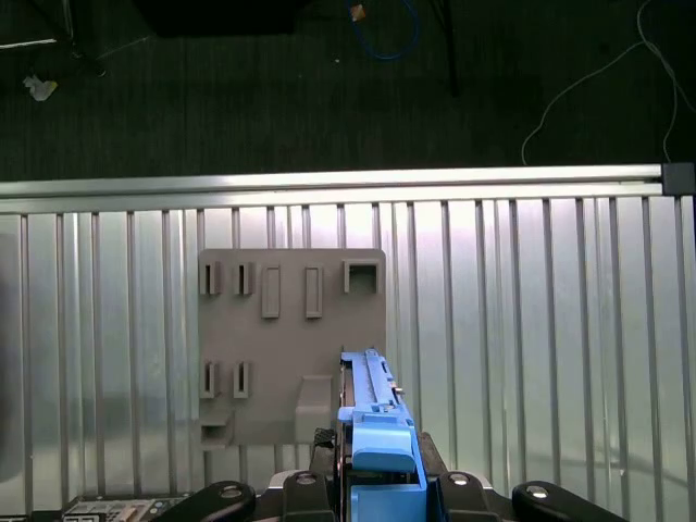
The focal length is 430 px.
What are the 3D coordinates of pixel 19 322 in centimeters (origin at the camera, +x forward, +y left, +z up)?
(47.7, 36.9, -6.3)

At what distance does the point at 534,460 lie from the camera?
0.493 meters

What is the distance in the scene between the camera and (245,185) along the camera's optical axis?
484 mm

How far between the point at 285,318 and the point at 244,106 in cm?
100.5

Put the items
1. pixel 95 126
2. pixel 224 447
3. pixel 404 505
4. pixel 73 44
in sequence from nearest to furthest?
pixel 404 505, pixel 224 447, pixel 73 44, pixel 95 126

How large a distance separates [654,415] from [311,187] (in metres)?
0.481

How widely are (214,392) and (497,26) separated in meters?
1.389

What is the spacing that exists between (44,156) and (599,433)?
1517 millimetres

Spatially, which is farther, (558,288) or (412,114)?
(412,114)

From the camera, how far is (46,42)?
3.757 feet

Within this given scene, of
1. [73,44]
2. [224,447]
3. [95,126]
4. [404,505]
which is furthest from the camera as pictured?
[95,126]

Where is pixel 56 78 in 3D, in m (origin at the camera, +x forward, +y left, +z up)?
(1.269, 0.873, 0.561)

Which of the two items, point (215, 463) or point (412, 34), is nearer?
point (215, 463)

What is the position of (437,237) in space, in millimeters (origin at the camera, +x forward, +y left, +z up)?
(494, -102, 33)

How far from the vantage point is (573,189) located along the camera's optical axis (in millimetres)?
497

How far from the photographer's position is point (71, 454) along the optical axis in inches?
18.73

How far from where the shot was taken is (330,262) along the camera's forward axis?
477mm

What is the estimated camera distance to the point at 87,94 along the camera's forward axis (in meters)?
1.271

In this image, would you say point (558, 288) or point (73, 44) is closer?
point (558, 288)

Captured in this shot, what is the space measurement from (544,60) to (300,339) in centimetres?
131.4

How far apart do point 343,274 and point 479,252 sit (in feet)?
0.523

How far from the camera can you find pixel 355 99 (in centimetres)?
130.1

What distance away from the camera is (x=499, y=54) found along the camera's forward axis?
133.2 centimetres
